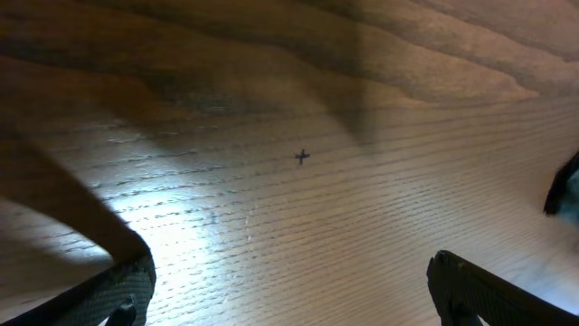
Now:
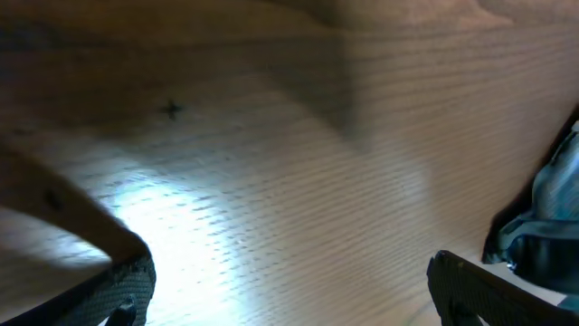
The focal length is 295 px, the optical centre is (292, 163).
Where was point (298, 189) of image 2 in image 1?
[368, 220]
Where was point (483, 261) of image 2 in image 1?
hidden
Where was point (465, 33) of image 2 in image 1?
[504, 103]
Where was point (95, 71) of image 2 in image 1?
[264, 128]
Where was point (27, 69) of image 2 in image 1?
[227, 126]
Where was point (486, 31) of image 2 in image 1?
[519, 101]
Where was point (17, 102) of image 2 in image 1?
[214, 148]
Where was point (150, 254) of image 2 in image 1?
moved
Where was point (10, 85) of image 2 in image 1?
[214, 137]
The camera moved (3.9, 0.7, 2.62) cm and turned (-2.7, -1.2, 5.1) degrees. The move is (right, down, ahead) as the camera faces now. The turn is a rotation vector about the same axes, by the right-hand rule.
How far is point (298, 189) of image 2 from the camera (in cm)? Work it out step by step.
Same point in image 1: (368, 220)
Lens distortion: small
Corrected for the turn = (368, 220) rotated by (2.7, 1.2, -5.1) degrees = (378, 199)
Parallax in x = 378 - 298 = 80 px
Pixels from centre = 378 - 292 = 86 px
Depth = (focal length * move right - pixels from centre * move ahead) / parallax = (295 * 3.9 - 86 * 2.62) / 80 = (1150.5 - 225.32) / 80 = 925.18 / 80 = 11.6 cm
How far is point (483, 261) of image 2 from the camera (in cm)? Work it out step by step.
Same point in image 1: hidden, so can't triangulate
Depth by eye ~ 24.7 cm
